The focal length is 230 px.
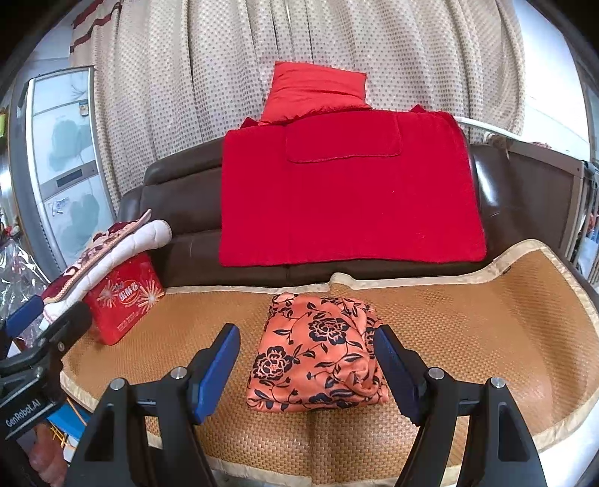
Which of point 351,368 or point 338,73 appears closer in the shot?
point 351,368

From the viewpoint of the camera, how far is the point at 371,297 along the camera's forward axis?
0.53 m

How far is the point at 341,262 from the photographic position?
2.032ft

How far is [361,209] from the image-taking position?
60.3 cm

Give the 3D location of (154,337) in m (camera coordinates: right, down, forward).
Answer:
(-0.384, 0.199, 0.485)

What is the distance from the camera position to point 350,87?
0.64m

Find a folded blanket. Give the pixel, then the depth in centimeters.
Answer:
(109, 255), 39.0 centimeters

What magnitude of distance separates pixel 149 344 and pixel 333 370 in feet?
1.52

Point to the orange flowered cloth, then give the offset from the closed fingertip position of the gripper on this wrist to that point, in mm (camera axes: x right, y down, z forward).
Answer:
(318, 352), offset (25, 105, 206)

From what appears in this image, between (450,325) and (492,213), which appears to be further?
(492,213)

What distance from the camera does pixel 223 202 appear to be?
671 mm

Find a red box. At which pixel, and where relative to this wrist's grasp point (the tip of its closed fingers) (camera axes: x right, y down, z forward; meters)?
(125,304), offset (-0.525, 0.092, 0.397)

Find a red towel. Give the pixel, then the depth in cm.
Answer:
(348, 187), 60.7 cm

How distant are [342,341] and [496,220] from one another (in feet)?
2.22

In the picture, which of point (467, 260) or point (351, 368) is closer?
point (351, 368)

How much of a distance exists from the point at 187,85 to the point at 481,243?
120.6cm

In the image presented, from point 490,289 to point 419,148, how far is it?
460mm

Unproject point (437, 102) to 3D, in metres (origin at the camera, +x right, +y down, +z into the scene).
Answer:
(0.555, -0.649, 0.650)

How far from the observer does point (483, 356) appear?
31.8 cm

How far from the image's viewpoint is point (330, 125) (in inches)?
24.10

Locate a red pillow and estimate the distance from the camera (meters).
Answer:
(315, 90), 0.637 meters

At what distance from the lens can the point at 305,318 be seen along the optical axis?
1.349ft

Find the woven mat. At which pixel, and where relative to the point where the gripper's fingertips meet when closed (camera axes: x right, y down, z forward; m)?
(468, 318), offset (0.378, 0.096, 0.281)
